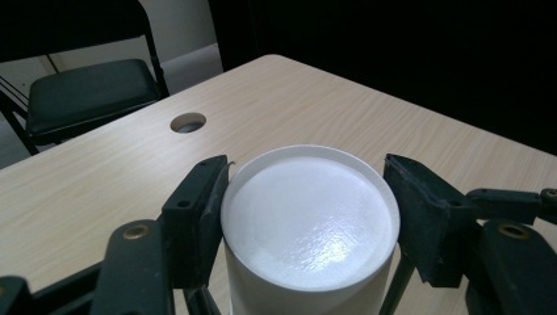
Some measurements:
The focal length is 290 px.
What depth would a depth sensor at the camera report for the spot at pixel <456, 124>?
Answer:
roughly 0.381 metres
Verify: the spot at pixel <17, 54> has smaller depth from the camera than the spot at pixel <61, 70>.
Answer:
yes
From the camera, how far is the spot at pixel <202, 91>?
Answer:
roughly 0.466 metres
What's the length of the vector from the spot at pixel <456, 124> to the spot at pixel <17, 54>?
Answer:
roughly 0.978 metres
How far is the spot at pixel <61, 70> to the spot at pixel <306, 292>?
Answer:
roughly 1.536 metres
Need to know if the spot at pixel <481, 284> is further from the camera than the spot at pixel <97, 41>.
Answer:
no
